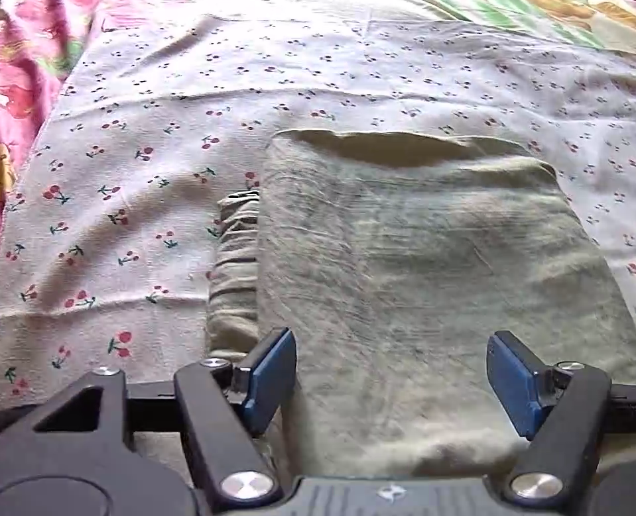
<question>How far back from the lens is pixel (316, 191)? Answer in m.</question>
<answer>0.241</answer>
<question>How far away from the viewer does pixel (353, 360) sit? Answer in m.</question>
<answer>0.181</answer>
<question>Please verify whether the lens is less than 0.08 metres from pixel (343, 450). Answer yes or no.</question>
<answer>no</answer>
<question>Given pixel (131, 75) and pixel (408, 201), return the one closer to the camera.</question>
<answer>pixel (408, 201)</answer>
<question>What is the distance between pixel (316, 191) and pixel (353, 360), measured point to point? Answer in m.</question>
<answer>0.094</answer>
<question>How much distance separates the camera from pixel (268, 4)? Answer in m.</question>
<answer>0.564</answer>
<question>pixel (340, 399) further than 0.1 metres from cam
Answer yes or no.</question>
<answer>yes</answer>
